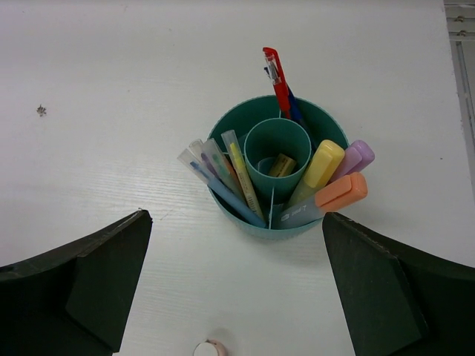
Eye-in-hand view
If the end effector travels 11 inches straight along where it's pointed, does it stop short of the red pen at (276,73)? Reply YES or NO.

NO.

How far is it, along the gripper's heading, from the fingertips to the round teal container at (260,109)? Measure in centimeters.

19.7 centimeters.

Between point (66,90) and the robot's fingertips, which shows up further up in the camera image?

Point (66,90).

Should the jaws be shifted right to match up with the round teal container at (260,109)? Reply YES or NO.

YES.

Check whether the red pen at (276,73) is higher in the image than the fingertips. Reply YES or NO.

YES.

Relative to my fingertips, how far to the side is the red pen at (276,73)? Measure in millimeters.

39 millimeters right.

